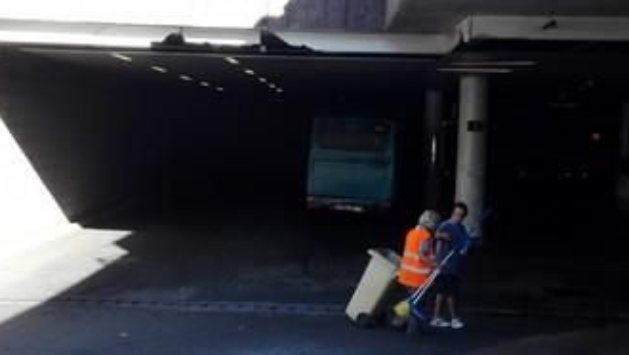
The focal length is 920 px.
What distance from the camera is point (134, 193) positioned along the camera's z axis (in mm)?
28596

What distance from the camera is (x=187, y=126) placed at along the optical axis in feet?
118

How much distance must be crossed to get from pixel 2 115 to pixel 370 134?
33.3 ft

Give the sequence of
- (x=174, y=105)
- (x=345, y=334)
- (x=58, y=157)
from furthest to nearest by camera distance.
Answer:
(x=174, y=105), (x=58, y=157), (x=345, y=334)

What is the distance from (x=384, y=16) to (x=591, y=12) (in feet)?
11.6

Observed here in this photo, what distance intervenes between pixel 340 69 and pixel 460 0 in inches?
359

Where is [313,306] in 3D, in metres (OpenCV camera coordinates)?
(-0.01, 1.76, 12.57)

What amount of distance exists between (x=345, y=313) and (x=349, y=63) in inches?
292

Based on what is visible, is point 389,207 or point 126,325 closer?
point 126,325

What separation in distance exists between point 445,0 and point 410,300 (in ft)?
11.9

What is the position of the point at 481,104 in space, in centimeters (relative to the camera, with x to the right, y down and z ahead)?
(365, -160, 2020)

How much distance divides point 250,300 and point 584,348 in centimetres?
473

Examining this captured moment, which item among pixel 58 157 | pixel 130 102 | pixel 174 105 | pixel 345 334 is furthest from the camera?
pixel 174 105

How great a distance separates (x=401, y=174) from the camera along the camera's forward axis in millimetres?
27334

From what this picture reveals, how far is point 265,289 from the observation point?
1385cm

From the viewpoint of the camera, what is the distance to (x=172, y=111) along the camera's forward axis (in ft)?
112

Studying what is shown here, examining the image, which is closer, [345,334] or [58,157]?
[345,334]

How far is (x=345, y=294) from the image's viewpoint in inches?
535

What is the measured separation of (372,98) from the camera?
3165 cm

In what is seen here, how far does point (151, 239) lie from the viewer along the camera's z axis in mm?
19273

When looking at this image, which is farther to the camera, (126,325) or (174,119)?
(174,119)

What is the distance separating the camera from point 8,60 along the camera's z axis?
17.4m

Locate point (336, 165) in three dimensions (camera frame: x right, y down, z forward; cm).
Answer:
(57, -32, 2399)
